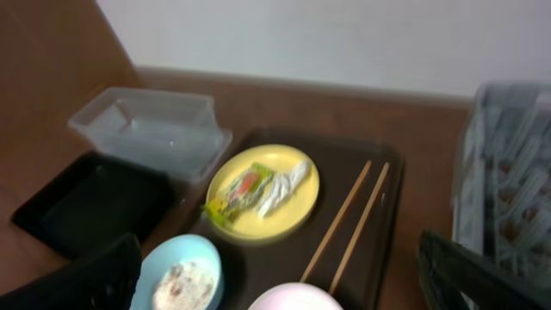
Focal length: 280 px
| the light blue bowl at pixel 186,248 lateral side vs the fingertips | left |
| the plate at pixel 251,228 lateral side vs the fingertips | left |
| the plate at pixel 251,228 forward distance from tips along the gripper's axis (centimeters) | 26.3 |
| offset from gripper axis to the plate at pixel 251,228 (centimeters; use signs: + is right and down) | [-3.4, 20.5] |
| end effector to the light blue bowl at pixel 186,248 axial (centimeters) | 23.6 |
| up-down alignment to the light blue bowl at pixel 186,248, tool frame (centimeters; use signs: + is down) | 21.9 |
